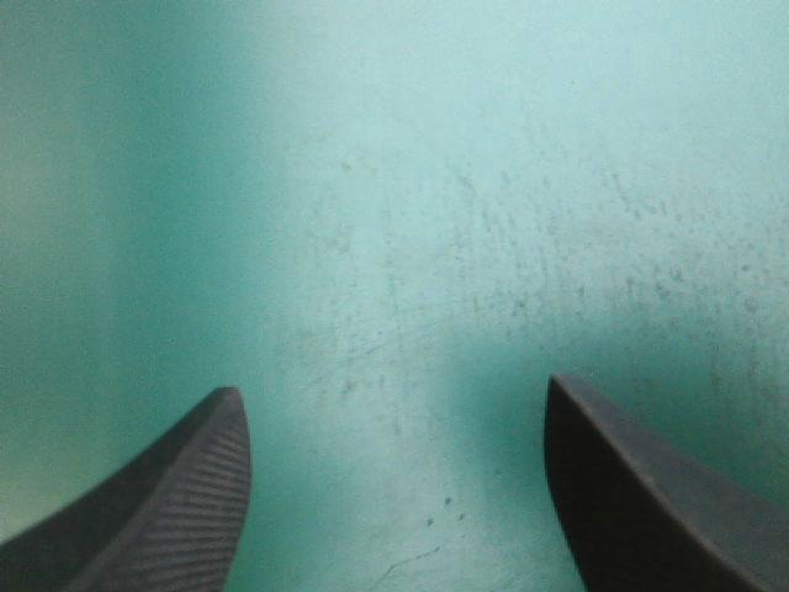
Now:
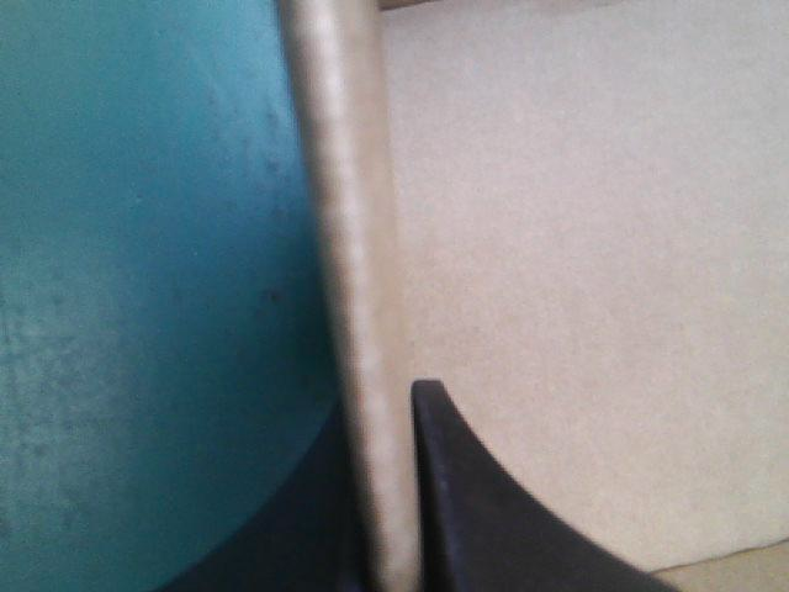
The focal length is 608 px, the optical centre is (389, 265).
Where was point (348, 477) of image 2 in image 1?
on the gripper
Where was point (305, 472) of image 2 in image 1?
on the gripper
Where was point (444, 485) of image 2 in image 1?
on the gripper
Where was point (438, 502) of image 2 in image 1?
on the gripper
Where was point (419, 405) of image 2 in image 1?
on the gripper
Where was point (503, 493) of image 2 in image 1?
on the gripper
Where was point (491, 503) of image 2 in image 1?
on the gripper
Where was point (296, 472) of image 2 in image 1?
on the gripper
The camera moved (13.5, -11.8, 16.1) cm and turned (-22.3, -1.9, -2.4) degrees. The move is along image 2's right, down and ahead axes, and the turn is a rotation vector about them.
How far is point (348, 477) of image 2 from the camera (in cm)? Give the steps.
Match in image 1: it moves with the camera, so can't triangulate
Estimated depth: about 8.2 cm
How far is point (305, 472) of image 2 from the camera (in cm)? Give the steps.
Match in image 1: it moves with the camera, so can't triangulate
Estimated depth: about 8.4 cm
